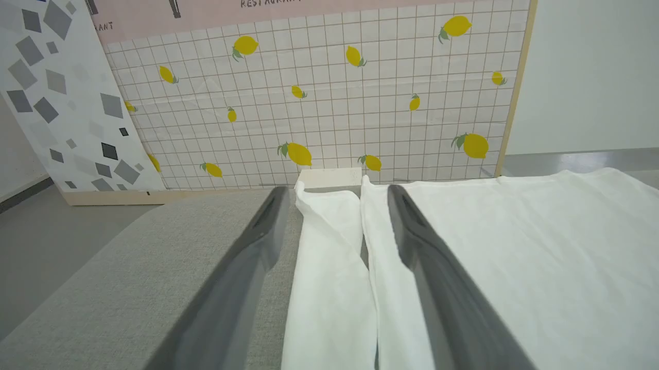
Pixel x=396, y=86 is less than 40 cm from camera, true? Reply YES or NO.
NO
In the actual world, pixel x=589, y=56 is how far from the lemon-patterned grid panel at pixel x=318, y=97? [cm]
The distance is about 92.2 cm.
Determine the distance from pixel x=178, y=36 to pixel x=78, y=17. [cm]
Around 31.9 cm, point to point.
